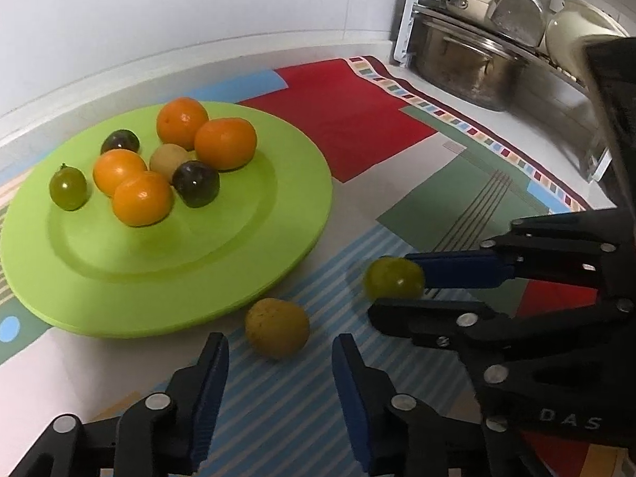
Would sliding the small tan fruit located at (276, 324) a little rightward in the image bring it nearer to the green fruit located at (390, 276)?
yes

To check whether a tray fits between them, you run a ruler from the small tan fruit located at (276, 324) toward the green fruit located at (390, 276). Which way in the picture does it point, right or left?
right

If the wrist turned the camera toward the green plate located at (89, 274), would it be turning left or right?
left

